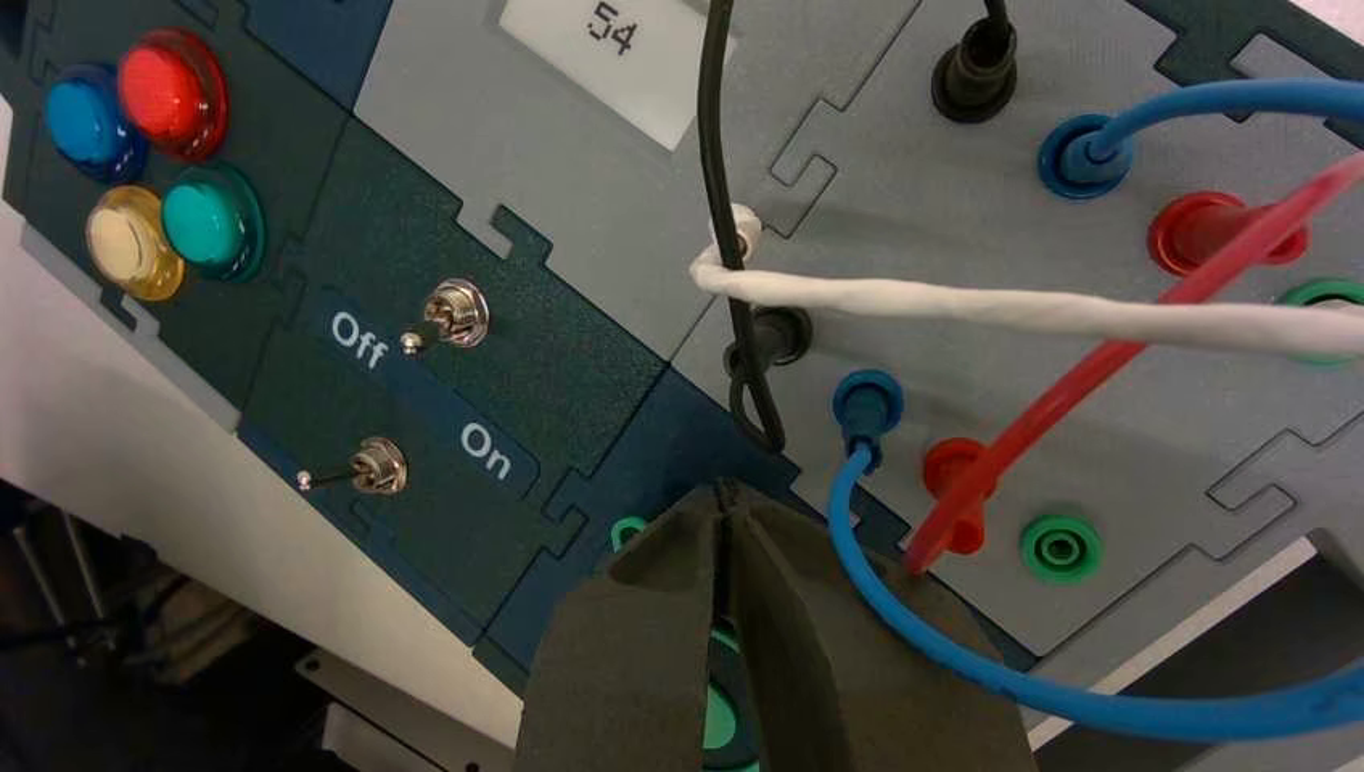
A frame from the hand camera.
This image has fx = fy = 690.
Teleop here, how wide is the green button at (201,217) so I can set the jaws (cm)?
Answer:
2.2
Can you tell how far the green button at (201,217) is from the camera (cm)?
Answer:
17.9
